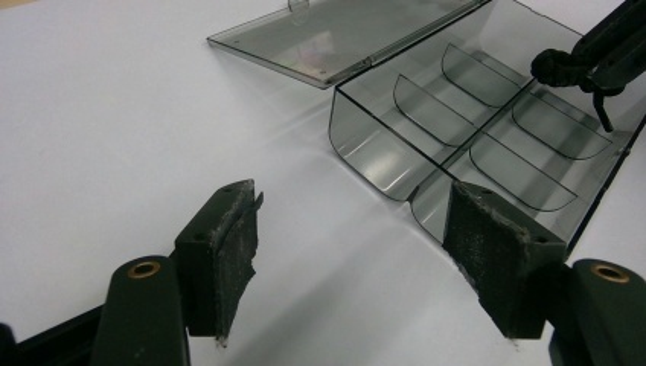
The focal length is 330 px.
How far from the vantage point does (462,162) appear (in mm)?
204

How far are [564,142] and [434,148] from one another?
9.7cm

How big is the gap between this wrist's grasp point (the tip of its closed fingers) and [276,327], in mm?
68

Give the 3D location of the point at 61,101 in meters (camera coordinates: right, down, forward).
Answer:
(-0.157, -0.049, 0.196)

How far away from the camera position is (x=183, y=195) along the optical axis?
0.17 meters

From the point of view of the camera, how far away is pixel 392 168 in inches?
6.62

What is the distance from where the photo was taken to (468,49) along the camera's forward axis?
272 millimetres

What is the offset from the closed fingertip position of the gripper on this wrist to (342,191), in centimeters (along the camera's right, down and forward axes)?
(0.1, -0.3, 7.1)

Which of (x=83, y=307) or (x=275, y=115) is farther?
(x=275, y=115)

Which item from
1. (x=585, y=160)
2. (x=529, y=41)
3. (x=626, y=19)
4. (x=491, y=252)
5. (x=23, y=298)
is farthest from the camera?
(x=529, y=41)

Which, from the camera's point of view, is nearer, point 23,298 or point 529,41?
point 23,298

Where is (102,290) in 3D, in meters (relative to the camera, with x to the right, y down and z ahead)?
(-0.095, 0.046, 0.141)

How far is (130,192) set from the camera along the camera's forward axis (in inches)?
6.63

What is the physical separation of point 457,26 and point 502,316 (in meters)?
0.21

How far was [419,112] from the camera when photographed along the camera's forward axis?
22.6cm

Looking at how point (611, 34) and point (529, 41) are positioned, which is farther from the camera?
point (529, 41)

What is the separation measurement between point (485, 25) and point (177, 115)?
24.3 centimetres

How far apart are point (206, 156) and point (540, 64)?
0.658 feet

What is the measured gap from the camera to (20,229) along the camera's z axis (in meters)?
0.15

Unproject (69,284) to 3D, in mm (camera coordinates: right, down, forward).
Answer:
(-110, 44, 141)

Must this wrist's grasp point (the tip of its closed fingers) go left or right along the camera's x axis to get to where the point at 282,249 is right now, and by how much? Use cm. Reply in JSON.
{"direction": "left", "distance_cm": 2.9}

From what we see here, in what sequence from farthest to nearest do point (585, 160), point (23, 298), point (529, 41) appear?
point (529, 41)
point (585, 160)
point (23, 298)

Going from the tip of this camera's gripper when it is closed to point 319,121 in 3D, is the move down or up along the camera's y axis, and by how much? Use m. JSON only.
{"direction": "up", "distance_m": 0.047}

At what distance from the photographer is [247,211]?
89 mm

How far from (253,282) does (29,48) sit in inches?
8.74

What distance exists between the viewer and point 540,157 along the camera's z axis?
21.5 cm

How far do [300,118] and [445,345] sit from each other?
148 mm
